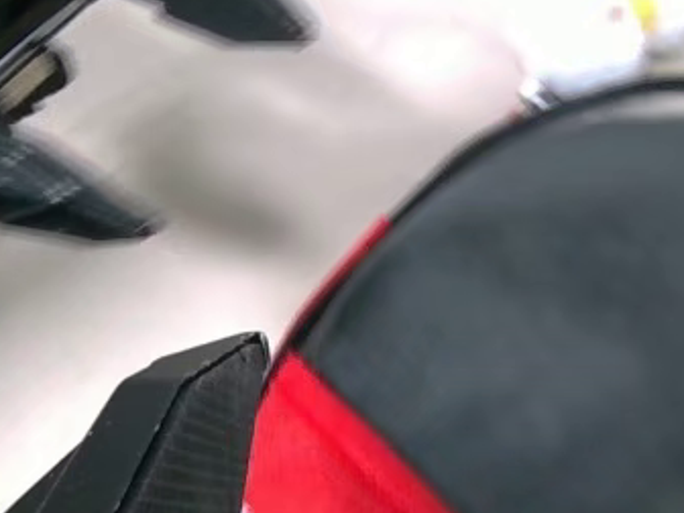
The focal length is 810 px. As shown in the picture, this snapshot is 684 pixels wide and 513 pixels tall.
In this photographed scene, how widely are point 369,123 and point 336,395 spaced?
0.12 meters

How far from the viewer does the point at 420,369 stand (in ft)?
0.73

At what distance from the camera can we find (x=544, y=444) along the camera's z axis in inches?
7.90

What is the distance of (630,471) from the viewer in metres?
0.19

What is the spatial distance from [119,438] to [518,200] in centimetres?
19.4

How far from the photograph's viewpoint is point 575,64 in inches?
11.21

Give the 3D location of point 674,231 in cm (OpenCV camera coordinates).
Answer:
(9.7, -0.7, 22.4)

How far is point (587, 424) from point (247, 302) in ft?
0.40

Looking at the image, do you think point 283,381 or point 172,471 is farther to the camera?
point 283,381

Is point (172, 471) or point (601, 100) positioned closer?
point (172, 471)

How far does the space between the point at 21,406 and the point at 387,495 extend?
14.4 cm

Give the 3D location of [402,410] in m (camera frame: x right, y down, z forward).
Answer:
(0.016, 0.042, 0.217)

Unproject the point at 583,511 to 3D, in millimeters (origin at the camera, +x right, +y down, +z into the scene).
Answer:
(58, 62, 187)

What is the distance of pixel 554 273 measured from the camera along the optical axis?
230mm

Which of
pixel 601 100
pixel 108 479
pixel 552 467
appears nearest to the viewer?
pixel 108 479

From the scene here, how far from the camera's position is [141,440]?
0.07 m

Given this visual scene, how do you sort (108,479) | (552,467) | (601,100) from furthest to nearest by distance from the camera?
(601,100) > (552,467) > (108,479)

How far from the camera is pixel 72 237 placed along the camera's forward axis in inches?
7.68

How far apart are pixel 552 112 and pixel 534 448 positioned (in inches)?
4.67

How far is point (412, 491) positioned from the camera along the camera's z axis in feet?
0.64

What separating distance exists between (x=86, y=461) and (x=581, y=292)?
0.582 ft

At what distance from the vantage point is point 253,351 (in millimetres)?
103

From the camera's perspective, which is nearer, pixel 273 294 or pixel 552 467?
pixel 552 467
